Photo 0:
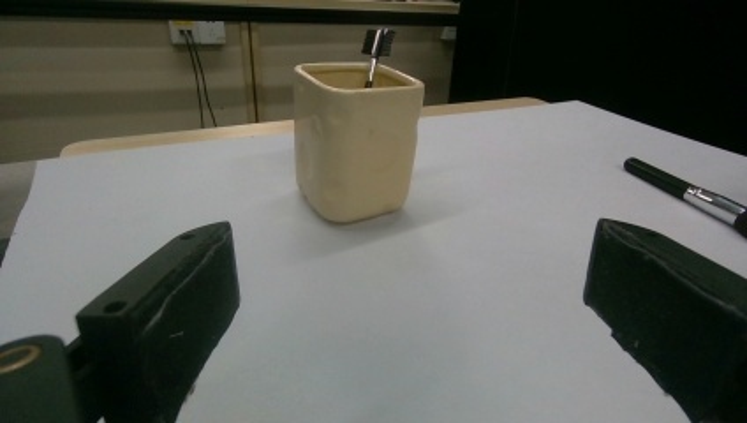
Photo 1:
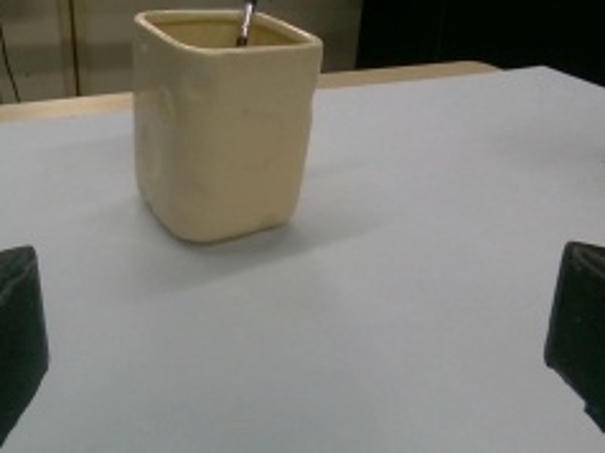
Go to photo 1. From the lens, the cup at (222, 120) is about 26.3 cm away.
